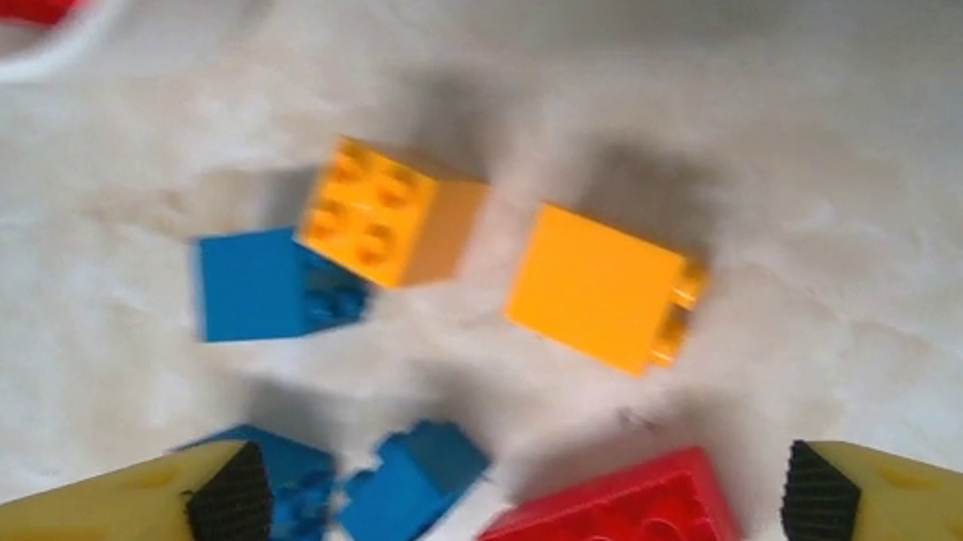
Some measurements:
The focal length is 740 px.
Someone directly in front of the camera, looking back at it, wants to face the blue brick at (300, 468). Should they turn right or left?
Right.
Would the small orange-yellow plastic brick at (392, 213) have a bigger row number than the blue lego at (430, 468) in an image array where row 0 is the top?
No.
